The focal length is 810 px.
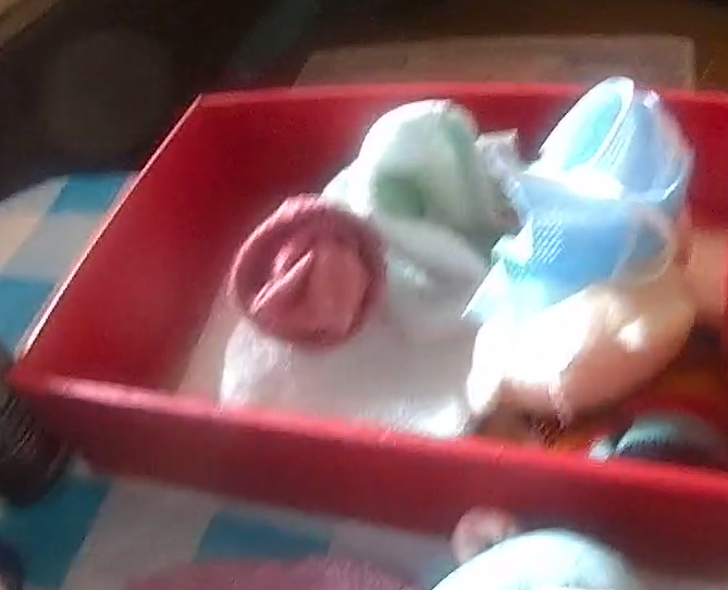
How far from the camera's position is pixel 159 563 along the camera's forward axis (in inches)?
12.14

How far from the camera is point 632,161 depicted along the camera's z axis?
0.820ft

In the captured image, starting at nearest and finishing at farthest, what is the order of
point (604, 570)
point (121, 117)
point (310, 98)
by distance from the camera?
1. point (604, 570)
2. point (310, 98)
3. point (121, 117)

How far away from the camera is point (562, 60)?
19.79 inches

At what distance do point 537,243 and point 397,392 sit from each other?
0.110 meters

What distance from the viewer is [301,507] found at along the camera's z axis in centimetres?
30.5

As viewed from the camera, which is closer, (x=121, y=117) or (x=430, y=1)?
(x=121, y=117)

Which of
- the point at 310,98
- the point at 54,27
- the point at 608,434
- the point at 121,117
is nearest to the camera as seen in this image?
the point at 608,434

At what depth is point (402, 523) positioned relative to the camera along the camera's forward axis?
0.931 ft

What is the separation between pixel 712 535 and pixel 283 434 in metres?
0.137

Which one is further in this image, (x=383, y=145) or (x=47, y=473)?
(x=47, y=473)

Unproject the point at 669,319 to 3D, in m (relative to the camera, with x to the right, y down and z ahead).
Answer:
(0.095, 0.006, 0.243)

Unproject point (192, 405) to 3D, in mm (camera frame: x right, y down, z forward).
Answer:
(-58, 36, 267)

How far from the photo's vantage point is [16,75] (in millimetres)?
629

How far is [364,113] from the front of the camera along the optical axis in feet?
1.248

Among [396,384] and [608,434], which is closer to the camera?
[608,434]

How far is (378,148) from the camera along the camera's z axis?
1.010 feet

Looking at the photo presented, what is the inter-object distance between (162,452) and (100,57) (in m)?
0.510

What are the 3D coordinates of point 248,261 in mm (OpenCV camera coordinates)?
(-45, -14, 314)

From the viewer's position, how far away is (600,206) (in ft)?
0.751

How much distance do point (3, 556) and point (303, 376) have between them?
150 mm

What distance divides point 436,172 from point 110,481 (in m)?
0.193

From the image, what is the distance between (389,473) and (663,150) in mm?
139
